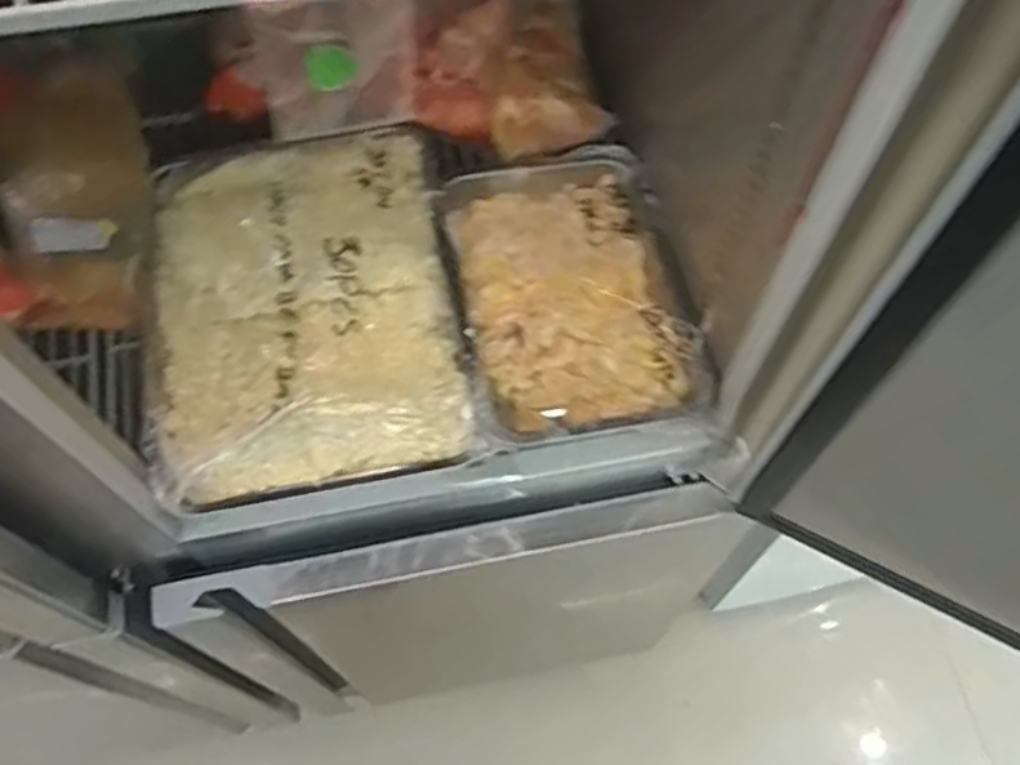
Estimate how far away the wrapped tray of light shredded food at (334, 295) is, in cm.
76.1
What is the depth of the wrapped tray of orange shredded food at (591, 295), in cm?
79.5
